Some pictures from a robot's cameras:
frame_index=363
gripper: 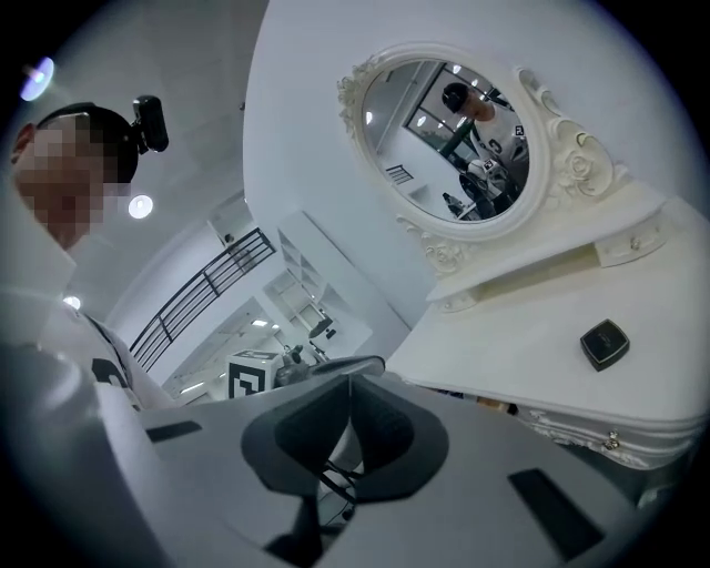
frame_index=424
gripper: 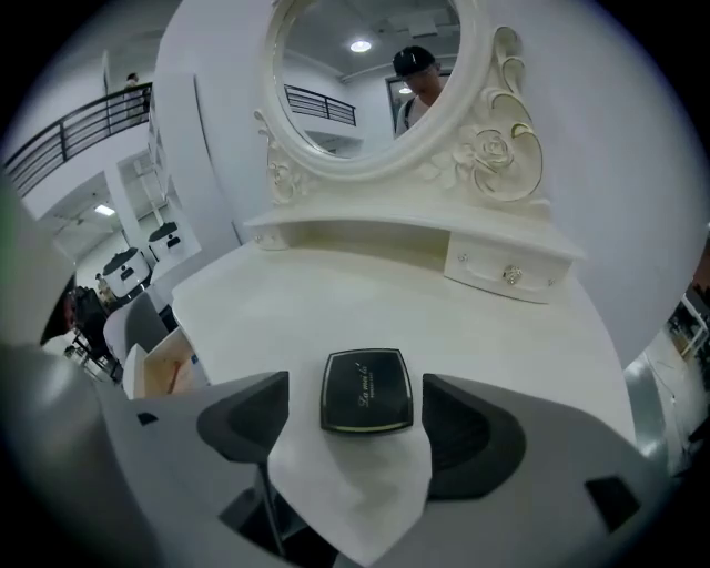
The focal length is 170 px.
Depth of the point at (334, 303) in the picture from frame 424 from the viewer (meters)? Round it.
0.2 m from the camera.

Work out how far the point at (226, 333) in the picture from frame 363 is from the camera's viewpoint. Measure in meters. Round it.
Maybe 3.4 m.

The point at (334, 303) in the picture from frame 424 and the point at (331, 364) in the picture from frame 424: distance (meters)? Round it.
Looks like 0.1 m.

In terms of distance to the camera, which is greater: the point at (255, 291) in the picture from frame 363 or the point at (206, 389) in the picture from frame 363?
Probably the point at (206, 389) in the picture from frame 363.

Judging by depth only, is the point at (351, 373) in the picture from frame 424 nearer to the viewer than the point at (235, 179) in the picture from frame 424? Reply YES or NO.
YES

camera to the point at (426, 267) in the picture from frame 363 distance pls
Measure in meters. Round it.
About 0.8 m from the camera.

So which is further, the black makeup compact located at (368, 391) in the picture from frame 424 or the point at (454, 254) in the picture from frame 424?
I think the point at (454, 254) in the picture from frame 424.

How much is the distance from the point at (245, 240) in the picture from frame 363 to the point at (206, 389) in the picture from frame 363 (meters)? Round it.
Just about 4.7 m.

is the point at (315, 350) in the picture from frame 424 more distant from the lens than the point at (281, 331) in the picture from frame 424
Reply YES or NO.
NO

